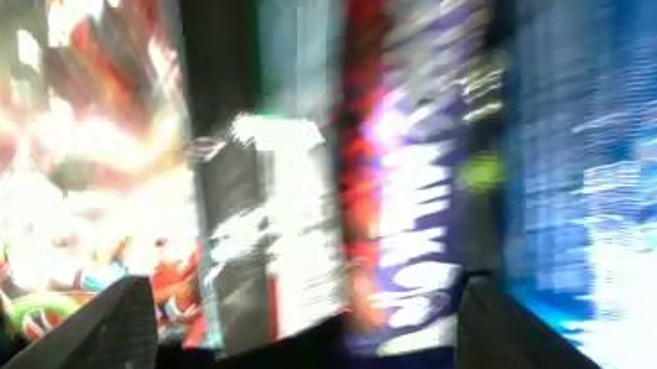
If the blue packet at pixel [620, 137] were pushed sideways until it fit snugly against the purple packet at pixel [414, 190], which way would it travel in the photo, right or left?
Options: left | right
left
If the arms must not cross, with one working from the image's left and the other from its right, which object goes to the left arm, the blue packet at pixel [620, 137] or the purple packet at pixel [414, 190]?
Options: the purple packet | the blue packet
the purple packet
